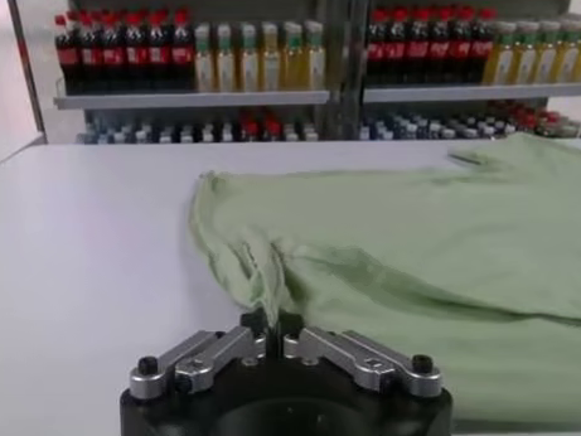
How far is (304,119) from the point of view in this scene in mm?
1621

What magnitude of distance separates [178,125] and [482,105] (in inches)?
47.26

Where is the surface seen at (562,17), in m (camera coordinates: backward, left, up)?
(-1.620, -0.983, 0.730)

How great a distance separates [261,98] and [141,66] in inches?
15.63

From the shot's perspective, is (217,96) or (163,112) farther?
(163,112)

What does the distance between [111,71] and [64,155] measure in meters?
0.879

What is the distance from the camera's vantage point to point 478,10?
143.9 centimetres

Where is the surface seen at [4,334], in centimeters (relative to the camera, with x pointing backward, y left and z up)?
(-24.5, 18.2, -7.4)

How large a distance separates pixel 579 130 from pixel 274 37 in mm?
1119

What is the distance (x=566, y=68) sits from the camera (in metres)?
1.476

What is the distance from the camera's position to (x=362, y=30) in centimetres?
122.4

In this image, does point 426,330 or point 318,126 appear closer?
point 426,330

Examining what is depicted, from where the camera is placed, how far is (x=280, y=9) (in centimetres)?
156.1

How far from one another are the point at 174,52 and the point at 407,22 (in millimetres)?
749

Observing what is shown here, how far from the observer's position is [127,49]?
49.50 inches

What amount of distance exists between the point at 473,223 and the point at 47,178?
0.460 meters

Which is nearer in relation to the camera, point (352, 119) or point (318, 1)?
point (352, 119)

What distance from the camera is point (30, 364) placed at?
226mm

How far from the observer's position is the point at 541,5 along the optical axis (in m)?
1.725

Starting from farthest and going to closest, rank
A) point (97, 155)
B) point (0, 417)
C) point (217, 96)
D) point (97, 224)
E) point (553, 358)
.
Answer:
point (217, 96), point (97, 155), point (97, 224), point (553, 358), point (0, 417)

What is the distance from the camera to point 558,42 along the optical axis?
1.442 metres

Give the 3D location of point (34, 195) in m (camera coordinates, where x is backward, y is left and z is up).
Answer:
(-0.425, 0.279, 0.024)

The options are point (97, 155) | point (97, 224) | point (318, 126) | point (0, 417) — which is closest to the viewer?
point (0, 417)
